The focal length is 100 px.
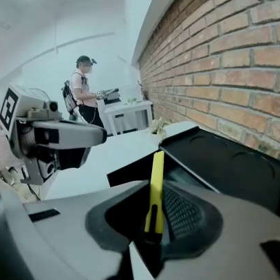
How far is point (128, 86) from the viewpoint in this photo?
1.262 m

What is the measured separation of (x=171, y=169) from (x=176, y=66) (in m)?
0.594

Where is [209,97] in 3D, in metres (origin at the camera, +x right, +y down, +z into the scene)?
(0.274, -0.171, 0.333)

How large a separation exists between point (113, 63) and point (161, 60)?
143.8 cm

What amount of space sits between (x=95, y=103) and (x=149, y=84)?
74.4 cm

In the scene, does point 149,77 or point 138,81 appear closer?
point 149,77

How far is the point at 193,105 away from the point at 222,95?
0.190m

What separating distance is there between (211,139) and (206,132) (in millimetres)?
35

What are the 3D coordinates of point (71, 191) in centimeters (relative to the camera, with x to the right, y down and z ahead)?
(-19.3, 14.2, 25.6)

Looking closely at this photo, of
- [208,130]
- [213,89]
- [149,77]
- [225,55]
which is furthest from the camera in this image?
[149,77]

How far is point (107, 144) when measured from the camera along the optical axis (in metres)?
0.462

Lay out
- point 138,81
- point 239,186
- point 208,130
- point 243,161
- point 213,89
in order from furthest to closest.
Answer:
1. point 138,81
2. point 208,130
3. point 213,89
4. point 243,161
5. point 239,186

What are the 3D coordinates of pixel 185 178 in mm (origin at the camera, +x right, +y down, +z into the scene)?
(98, 88, 209)

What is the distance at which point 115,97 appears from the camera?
1.657 metres

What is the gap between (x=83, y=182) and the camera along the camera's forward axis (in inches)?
11.13

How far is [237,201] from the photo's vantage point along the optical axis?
4.8 cm

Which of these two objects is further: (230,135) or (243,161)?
(230,135)

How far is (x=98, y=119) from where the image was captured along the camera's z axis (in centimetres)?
138.8

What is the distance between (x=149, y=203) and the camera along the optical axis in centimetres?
10.4

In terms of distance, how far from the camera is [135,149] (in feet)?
1.250

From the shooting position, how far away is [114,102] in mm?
1695

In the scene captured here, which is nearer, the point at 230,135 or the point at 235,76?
the point at 235,76

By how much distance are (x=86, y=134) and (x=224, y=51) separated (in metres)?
0.434
